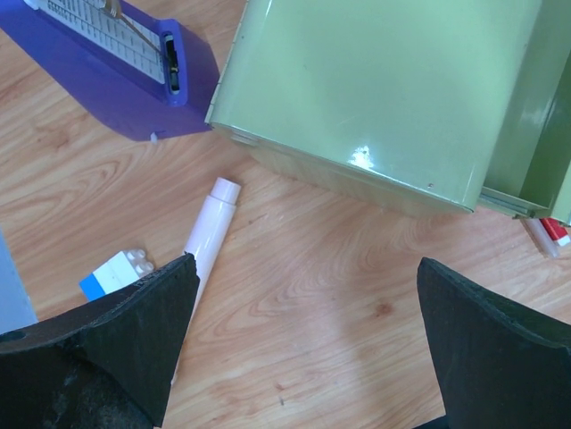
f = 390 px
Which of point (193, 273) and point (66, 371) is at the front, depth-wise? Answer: The nearer one is point (66, 371).
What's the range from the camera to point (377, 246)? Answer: About 14.7 inches from the camera.
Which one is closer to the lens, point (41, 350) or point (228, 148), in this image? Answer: Point (41, 350).
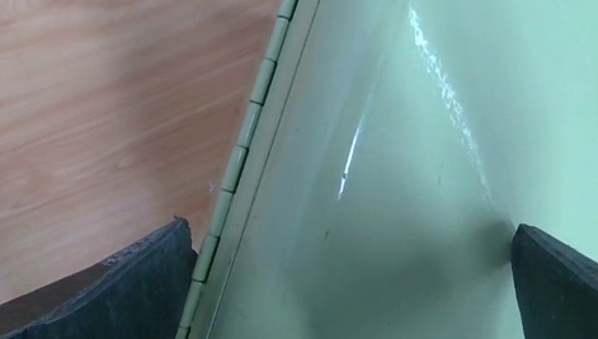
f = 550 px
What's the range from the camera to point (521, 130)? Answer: About 5.6 inches from the camera.
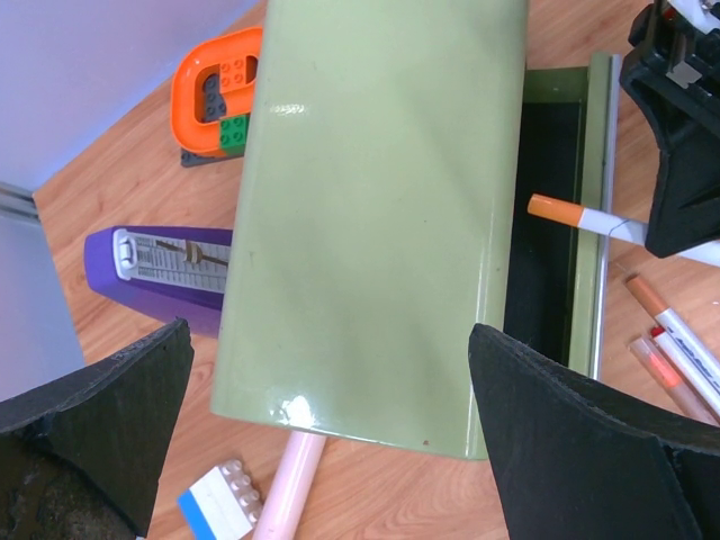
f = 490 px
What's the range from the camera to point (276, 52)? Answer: About 10.8 inches from the camera.
